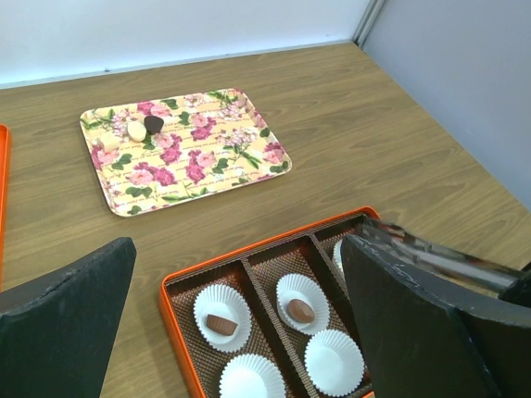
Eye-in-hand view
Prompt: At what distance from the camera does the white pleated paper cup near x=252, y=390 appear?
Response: About 15.2 in.

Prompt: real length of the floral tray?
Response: About 11.7 in.

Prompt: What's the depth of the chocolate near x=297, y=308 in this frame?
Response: About 17.6 in.

